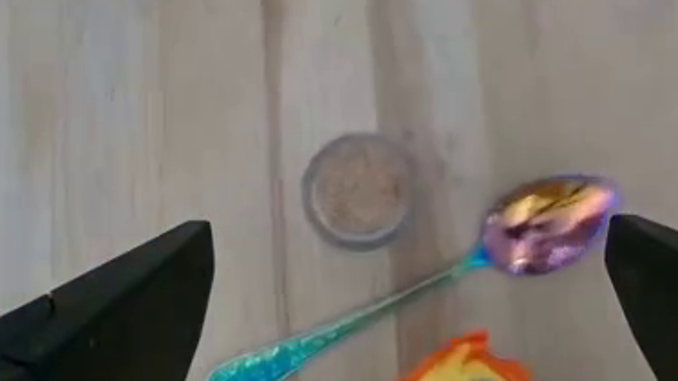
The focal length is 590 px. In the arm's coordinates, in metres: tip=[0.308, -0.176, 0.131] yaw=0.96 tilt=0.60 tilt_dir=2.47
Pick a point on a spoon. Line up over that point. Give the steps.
Spoon: at (492, 251)
Where the gripper would land: (363, 263)
Offset right in the picture ≈ 0.054 m
Offset up in the picture ≈ 0.005 m
Picture right, in the arm's axes = (cos(yaw), sin(yaw)) = (cos(0.96), sin(0.96)) = (0.574, 0.819)
Picture up, in the arm's axes = (-sin(yaw), cos(yaw)) = (-0.819, 0.574)
Move = offset right × picture right + offset up × picture up = 0.054 × (0.574, 0.819) + 0.005 × (-0.819, 0.574) = (0.027, 0.047) m
Target = tip + move = (0.308, -0.176) + (0.027, 0.047) = (0.335, -0.129) m
Distance to move = √(0.027² + 0.047²) = 0.054 m
Already lined up (within 0.02 m)? 0.054 ≥ 0.02, so no
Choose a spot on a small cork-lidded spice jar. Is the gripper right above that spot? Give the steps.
Small cork-lidded spice jar: at (360, 186)
Where the gripper would land: (363, 263)
Offset right in the picture ≈ -0.001 m
Offset up in the picture ≈ 0.033 m
Picture right, in the arm's axes = (cos(yaw), sin(yaw)) = (cos(0.96), sin(0.96)) = (0.574, 0.819)
Picture up, in the arm's axes = (-sin(yaw), cos(yaw)) = (-0.819, 0.574)
Move = offset right × picture right + offset up × picture up = -0.001 × (0.574, 0.819) + 0.033 × (-0.819, 0.574) = (-0.028, 0.018) m
Target = tip + move = (0.308, -0.176) + (-0.028, 0.018) = (0.280, -0.158) m
Distance to move = √((-0.028)² + 0.018²) = 0.033 m
Lined up (within 0.02 m)? 0.033 ≥ 0.02, so no
